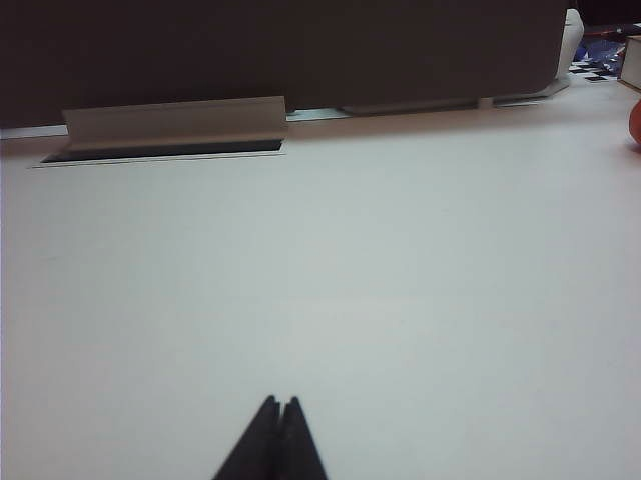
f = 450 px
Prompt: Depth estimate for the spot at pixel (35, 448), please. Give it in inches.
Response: roughly 10.4 in

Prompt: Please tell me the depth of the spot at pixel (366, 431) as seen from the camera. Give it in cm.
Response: roughly 25.9 cm

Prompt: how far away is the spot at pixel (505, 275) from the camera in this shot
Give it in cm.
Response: roughly 37.2 cm

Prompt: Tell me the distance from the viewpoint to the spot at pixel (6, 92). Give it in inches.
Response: roughly 31.1 in

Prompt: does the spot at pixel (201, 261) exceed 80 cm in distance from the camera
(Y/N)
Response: N

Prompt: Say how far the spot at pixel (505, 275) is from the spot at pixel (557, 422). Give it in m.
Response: roughly 0.139 m

